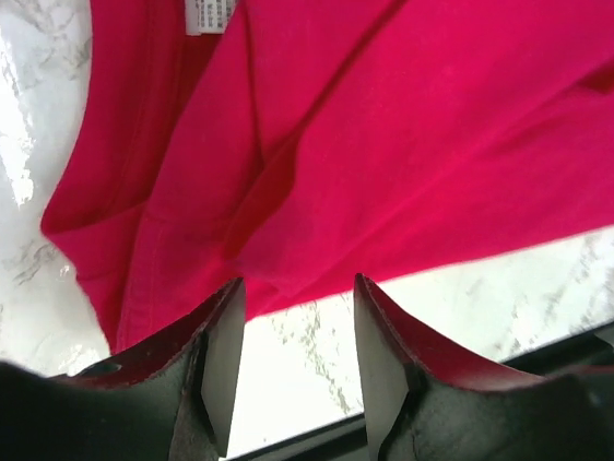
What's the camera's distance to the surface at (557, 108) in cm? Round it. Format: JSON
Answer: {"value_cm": 20}
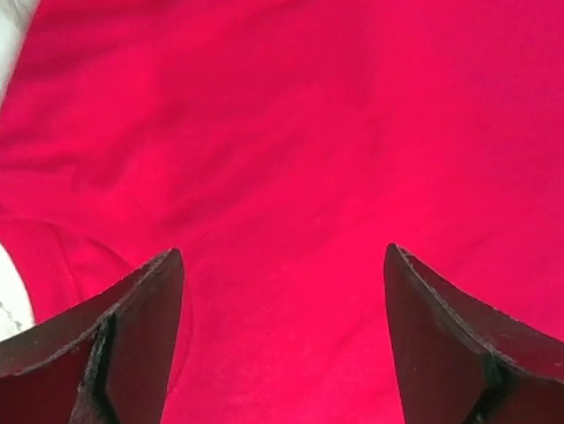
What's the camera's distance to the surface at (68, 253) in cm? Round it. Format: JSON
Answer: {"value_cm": 29}
